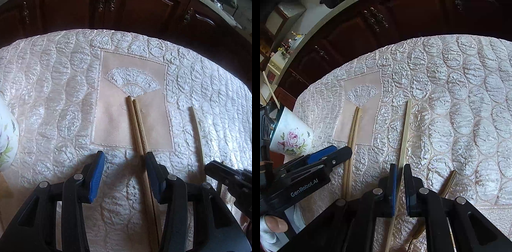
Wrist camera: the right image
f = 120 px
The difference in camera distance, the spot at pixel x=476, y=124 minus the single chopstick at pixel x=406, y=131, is -4.1 cm.
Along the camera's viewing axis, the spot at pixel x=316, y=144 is 25.0 cm out.
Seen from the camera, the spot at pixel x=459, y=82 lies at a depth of 13.5 cm.
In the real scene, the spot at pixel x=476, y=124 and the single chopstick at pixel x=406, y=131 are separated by 9.0 cm, point to point.
